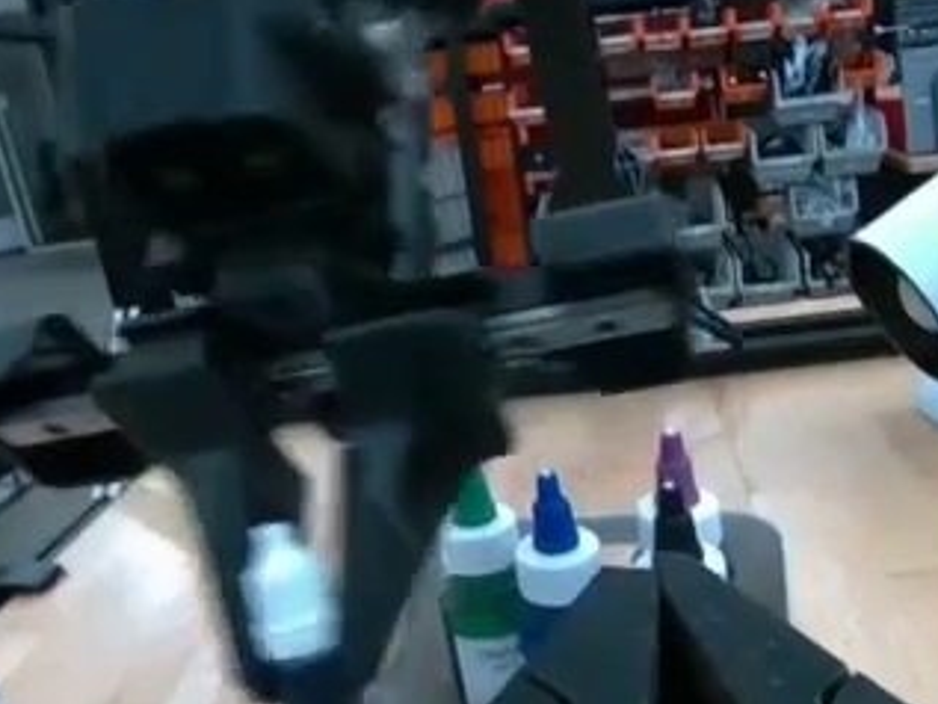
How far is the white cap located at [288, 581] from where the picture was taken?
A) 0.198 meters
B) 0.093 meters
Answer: A
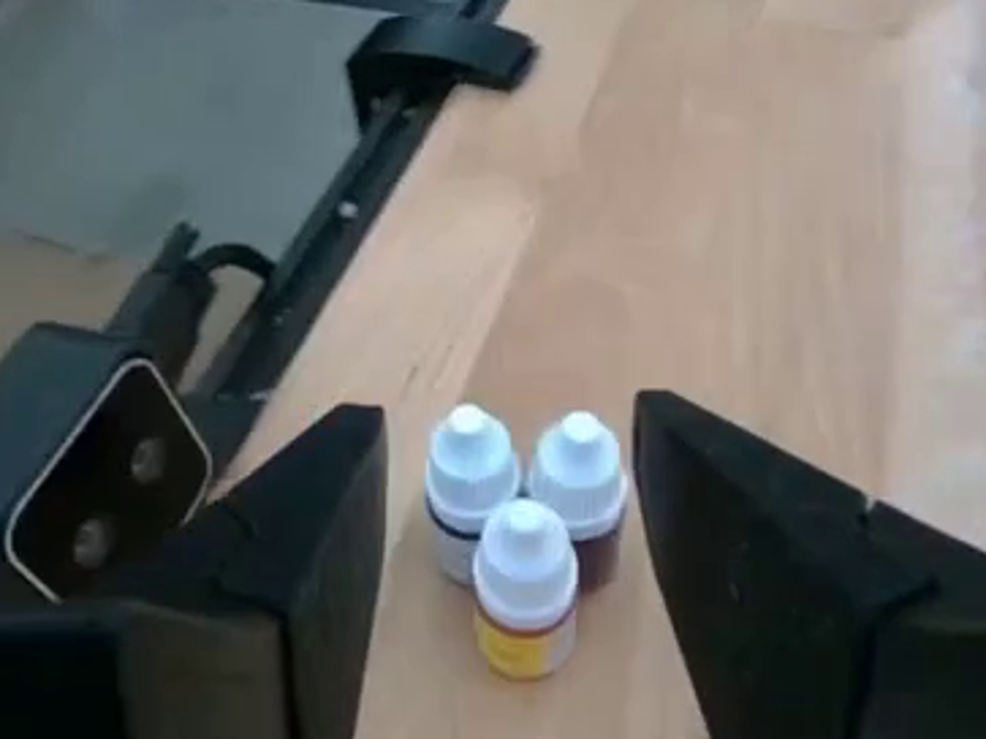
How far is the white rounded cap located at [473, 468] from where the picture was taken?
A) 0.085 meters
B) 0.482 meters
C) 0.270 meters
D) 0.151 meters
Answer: D
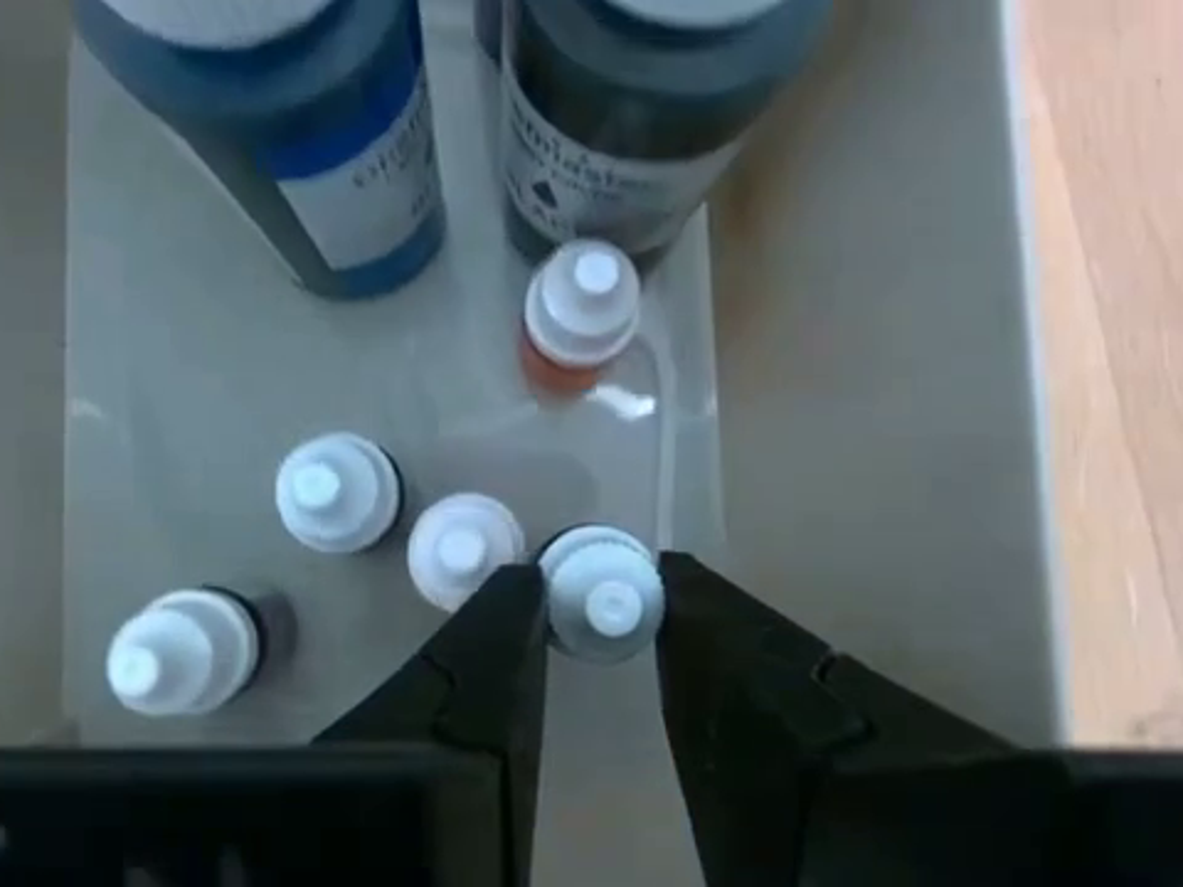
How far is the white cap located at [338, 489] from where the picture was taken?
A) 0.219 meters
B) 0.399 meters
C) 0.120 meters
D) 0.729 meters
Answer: C
